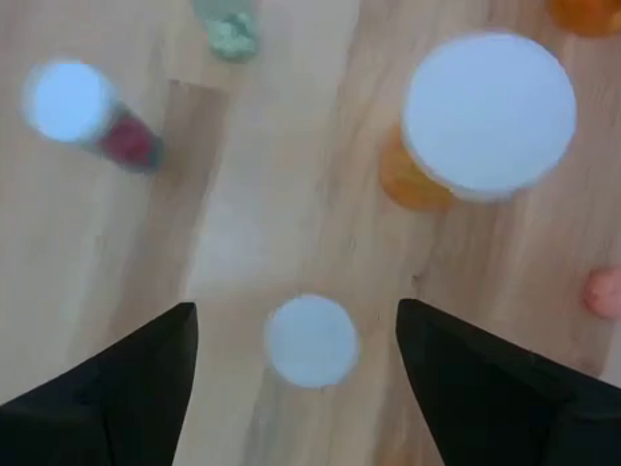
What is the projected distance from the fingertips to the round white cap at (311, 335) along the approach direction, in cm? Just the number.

1.4

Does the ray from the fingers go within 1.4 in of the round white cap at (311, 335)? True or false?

true

